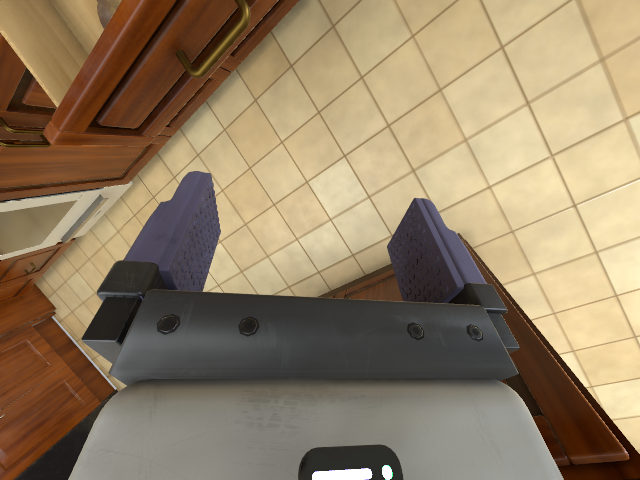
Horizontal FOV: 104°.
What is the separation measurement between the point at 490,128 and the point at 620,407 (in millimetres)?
1329

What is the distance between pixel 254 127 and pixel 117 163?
59.8 cm

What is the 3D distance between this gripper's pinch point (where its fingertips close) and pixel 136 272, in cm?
8.0

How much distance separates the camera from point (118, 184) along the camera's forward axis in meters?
1.23

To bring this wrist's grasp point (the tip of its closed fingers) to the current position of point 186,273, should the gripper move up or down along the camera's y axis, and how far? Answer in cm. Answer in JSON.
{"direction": "down", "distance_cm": 2.4}

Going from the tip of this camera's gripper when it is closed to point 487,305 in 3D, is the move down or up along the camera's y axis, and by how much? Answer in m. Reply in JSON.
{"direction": "down", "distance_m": 0.035}

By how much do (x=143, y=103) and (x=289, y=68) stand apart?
804mm

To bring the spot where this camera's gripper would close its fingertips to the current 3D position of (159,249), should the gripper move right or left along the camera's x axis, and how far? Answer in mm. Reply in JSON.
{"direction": "left", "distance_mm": 46}

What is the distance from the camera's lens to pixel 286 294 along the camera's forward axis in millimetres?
1359

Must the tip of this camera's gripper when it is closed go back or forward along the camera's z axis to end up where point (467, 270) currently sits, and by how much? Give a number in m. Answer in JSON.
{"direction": "back", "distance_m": 0.036}

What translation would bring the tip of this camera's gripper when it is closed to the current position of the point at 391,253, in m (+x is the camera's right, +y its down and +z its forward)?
(0.044, 0.020, 0.013)

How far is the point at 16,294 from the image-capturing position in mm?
1814

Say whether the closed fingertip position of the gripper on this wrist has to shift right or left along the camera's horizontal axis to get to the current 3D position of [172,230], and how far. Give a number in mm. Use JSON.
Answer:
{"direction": "left", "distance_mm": 45}

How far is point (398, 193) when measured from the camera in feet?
3.41

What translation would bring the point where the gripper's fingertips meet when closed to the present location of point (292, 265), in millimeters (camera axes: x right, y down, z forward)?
(-137, 143, 1158)

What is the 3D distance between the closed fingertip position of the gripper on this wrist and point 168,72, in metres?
0.36

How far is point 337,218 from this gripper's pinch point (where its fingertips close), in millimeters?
1019

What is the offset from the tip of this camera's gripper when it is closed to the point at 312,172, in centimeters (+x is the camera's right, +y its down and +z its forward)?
(-2.9, -28.3, 97.4)

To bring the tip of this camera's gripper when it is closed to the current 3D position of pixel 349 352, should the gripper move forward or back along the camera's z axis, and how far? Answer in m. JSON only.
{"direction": "back", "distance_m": 0.070}

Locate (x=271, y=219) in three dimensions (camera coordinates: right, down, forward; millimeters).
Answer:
(-238, -101, 1234)
